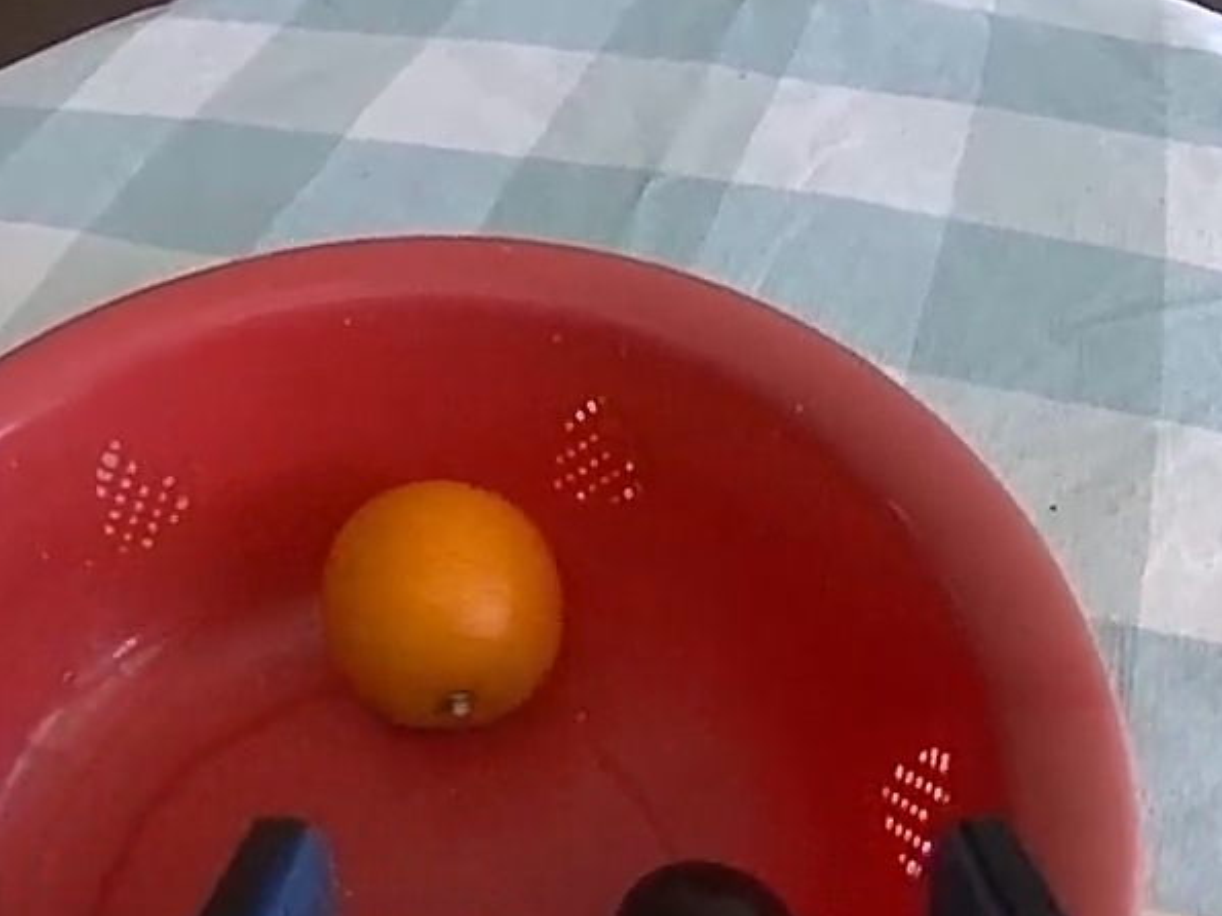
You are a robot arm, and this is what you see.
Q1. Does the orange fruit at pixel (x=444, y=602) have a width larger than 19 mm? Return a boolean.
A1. true

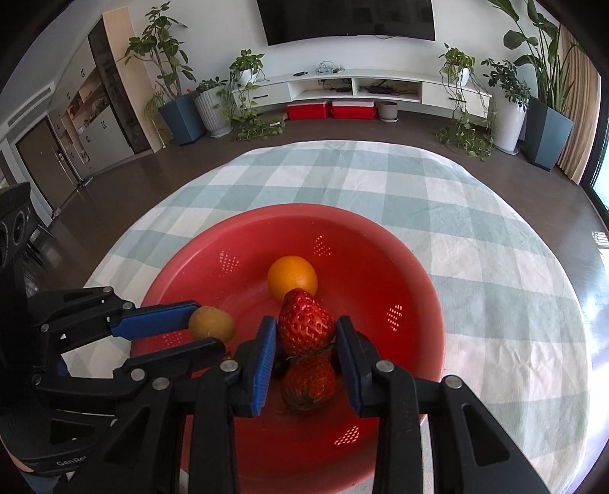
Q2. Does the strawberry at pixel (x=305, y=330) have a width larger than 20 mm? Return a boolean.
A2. true

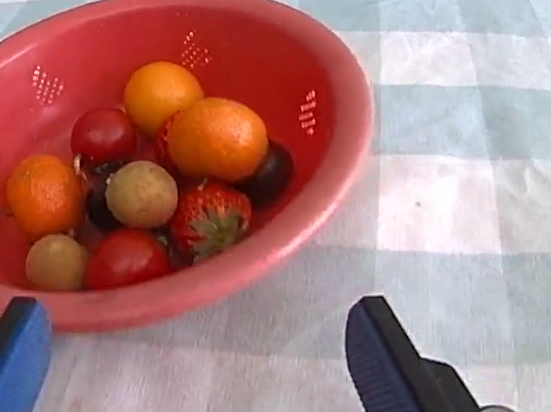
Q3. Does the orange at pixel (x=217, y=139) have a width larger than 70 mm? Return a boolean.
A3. false

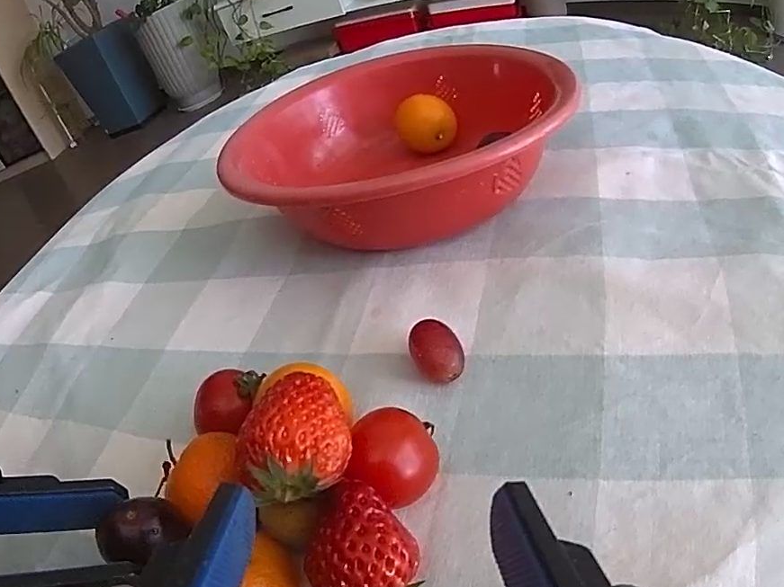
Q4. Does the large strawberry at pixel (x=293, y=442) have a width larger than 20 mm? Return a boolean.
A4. true

